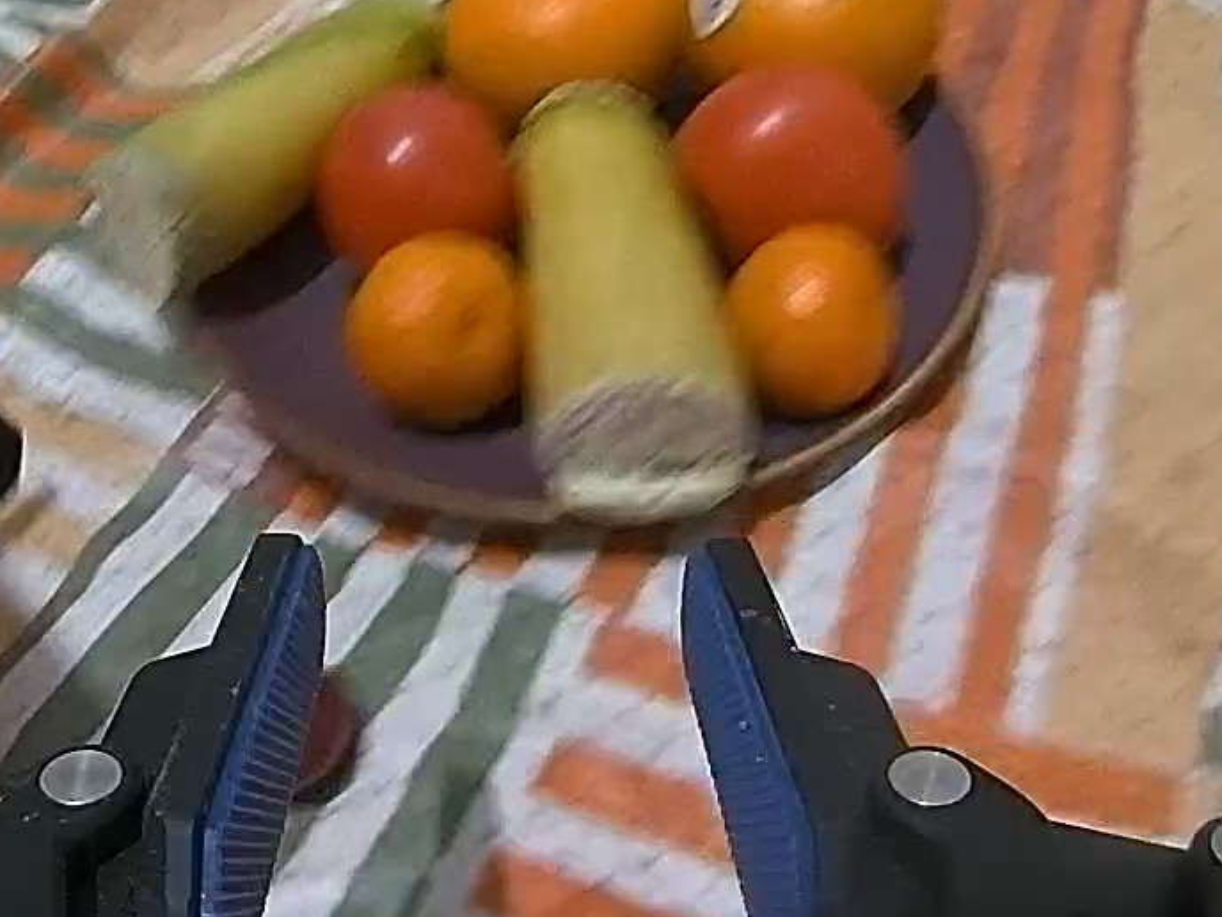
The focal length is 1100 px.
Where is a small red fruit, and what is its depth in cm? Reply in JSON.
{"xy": [412, 159], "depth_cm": 23.6}
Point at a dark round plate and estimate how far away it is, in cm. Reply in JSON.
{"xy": [274, 318], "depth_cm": 25.3}
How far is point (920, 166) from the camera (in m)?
0.251
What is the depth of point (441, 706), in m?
0.190
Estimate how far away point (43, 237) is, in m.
0.296
